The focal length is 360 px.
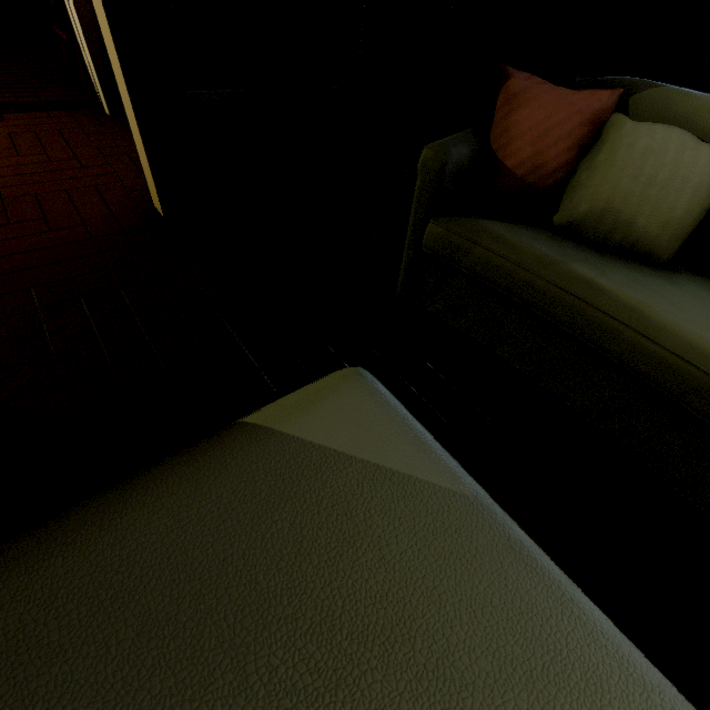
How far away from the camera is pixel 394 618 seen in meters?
0.53

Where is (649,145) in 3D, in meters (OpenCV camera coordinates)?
(0.91, -0.64, 1.09)

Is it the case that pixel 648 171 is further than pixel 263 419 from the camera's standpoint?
Yes

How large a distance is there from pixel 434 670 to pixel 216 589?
0.33 meters

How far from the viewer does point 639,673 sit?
52 cm

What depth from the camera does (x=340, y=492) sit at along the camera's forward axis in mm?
648

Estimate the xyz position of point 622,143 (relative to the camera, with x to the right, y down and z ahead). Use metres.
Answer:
(0.84, -0.67, 1.12)

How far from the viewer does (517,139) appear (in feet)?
3.96

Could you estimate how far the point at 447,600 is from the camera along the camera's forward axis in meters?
0.55

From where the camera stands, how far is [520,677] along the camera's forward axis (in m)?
0.50

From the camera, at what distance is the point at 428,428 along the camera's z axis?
47.8 inches

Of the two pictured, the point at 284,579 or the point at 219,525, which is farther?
the point at 219,525

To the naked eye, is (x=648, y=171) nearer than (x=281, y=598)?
No

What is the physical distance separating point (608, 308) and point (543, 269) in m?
0.21

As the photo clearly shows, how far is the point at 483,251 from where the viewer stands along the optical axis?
1.19 metres

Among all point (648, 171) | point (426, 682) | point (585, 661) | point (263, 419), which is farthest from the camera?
point (648, 171)

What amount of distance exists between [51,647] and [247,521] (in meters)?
0.27

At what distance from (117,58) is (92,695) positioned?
6.50 feet

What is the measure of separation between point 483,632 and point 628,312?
2.99 ft

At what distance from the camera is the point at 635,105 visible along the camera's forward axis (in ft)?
3.91

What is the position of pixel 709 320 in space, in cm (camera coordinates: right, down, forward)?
(99, -10, 100)

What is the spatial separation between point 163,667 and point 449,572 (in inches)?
16.7

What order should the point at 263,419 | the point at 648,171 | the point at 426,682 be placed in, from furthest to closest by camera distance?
the point at 648,171, the point at 263,419, the point at 426,682
